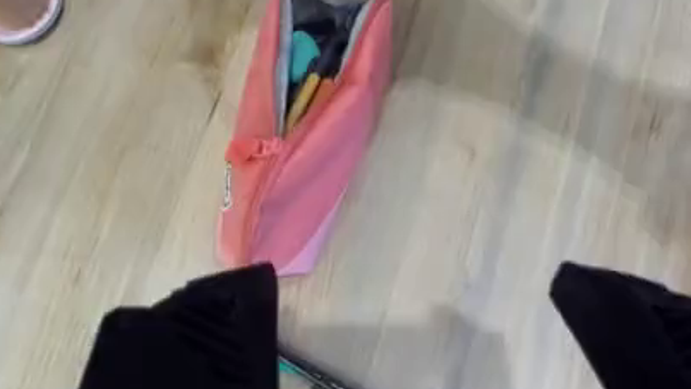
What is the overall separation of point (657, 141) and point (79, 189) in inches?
17.95

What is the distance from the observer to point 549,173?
1.654ft

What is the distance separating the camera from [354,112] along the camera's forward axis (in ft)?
1.42

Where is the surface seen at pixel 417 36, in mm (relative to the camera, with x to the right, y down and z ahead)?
(58, -129, 536)

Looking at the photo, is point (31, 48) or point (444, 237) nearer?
point (444, 237)

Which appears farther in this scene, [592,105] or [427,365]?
[592,105]

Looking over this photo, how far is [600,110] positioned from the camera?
20.50 inches

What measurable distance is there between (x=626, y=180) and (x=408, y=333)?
203 millimetres

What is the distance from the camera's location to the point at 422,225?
49.0 cm

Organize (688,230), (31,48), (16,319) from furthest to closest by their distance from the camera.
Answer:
(31,48) > (688,230) > (16,319)

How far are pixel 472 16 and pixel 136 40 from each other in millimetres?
284

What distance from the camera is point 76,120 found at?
1.668ft

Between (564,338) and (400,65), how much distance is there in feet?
0.81

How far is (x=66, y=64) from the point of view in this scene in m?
0.52

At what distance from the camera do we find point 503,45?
536 mm

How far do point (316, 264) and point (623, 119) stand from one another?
0.869 ft

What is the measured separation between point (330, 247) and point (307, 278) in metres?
0.03

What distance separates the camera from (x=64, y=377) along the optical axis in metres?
0.45

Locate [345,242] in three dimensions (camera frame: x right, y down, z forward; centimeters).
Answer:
(-0.1, 3.7, 48.4)

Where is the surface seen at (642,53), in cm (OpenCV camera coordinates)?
(23.3, -11.0, 53.6)

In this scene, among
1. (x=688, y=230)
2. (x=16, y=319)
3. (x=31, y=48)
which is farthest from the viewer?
(x=31, y=48)

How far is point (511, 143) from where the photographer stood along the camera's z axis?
511 millimetres

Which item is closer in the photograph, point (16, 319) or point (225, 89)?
point (16, 319)
